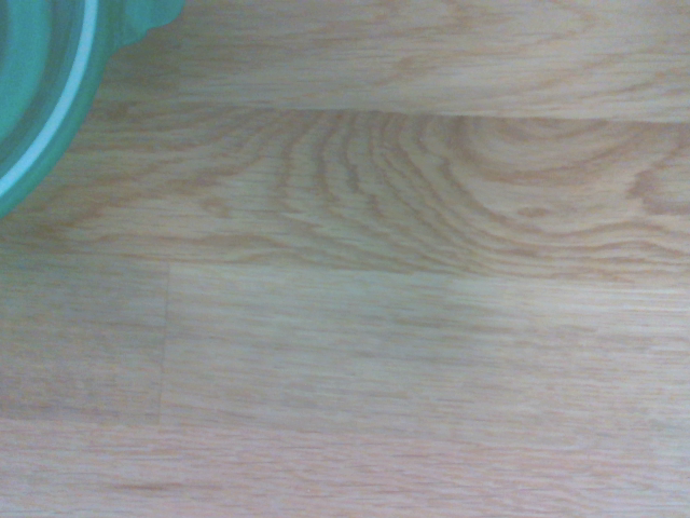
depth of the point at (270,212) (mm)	198
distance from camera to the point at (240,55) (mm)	201
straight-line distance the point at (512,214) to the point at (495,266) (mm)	16
